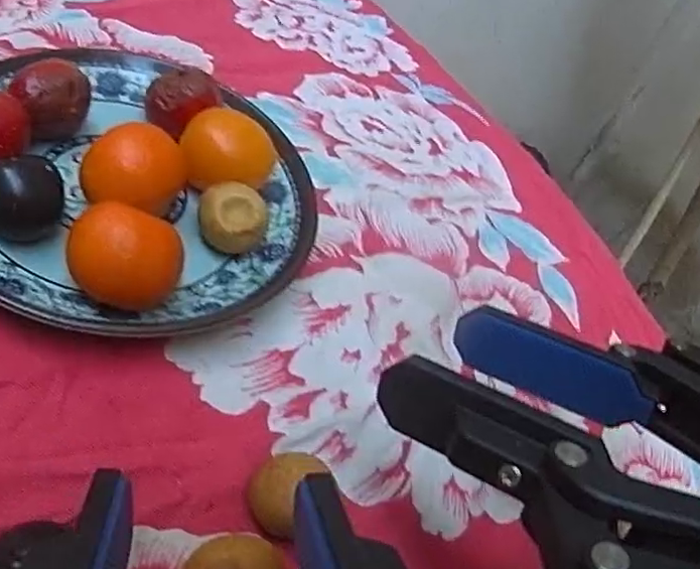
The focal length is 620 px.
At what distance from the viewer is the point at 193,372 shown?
0.176 meters

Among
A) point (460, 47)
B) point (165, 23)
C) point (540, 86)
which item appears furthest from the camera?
point (540, 86)

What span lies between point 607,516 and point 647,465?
0.181 meters

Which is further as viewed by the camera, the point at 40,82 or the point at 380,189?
the point at 380,189

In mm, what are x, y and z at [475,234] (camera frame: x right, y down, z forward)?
(62, -24, 295)

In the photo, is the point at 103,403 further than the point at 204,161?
No

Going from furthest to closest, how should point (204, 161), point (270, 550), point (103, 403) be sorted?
point (204, 161), point (103, 403), point (270, 550)

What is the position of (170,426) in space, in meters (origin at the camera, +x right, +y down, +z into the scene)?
(-0.049, 0.039, 0.162)

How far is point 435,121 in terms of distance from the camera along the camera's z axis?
360 millimetres

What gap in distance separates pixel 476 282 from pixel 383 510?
124 millimetres

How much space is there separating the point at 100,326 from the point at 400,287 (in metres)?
0.124

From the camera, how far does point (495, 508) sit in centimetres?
19.6

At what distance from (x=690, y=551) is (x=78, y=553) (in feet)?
0.354

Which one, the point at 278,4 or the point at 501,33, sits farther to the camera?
the point at 501,33

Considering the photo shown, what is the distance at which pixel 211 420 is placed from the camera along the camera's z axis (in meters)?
0.170

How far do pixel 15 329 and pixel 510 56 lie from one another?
76.3 cm

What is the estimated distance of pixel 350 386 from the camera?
0.202 m

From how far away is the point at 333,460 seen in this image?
0.179 meters

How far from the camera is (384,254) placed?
0.252 meters

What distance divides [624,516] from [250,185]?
0.162 metres

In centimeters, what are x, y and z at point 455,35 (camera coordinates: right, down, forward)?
(13.7, -29.4, 69.0)

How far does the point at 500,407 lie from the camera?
0.126 metres

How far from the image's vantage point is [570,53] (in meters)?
0.840
